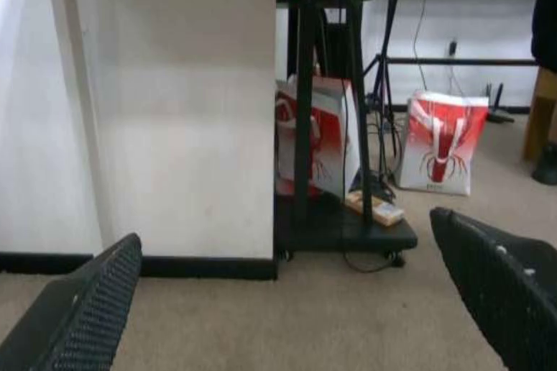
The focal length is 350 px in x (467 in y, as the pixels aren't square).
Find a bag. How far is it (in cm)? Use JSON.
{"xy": [445, 125], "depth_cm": 138.6}
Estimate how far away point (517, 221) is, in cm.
128.5
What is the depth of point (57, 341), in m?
0.08
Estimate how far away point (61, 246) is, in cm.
95.2
